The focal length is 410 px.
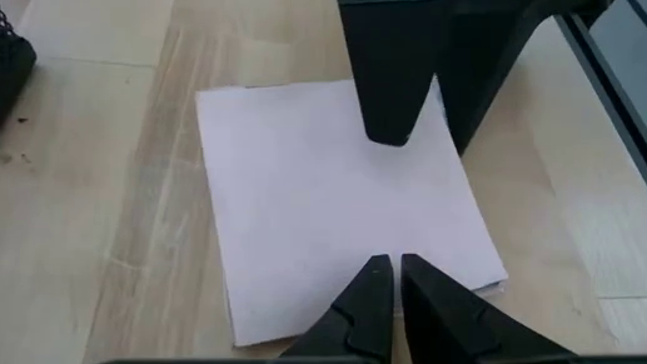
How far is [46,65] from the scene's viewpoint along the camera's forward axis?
0.393 feet

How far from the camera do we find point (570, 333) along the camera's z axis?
0.095 m

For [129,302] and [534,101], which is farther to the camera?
[534,101]

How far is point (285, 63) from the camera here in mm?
133

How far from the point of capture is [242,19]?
5.55 inches

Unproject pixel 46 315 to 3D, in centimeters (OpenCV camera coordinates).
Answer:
(-5.6, 2.7, 8.5)

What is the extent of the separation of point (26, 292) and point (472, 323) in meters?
0.089

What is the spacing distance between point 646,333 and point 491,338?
72mm

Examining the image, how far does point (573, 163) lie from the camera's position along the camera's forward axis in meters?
0.125

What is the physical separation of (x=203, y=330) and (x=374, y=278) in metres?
0.038

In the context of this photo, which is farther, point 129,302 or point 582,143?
point 582,143

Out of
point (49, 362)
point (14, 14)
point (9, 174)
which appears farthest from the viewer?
point (14, 14)

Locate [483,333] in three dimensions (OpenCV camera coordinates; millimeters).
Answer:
(25, 24, 61)

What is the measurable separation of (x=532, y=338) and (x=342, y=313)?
3.1 centimetres

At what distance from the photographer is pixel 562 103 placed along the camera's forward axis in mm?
139

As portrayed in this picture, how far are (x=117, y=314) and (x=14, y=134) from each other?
5.6 centimetres

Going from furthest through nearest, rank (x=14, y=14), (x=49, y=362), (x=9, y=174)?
(x=14, y=14) > (x=9, y=174) > (x=49, y=362)

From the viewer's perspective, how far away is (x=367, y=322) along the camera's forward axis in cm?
6.7

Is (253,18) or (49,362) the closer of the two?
(49,362)

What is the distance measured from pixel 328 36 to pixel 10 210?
0.102 meters

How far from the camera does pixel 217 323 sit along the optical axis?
88mm

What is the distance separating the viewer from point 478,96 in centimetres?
12.7

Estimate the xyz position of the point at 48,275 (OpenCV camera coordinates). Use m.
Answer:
(-0.058, 0.020, 0.089)
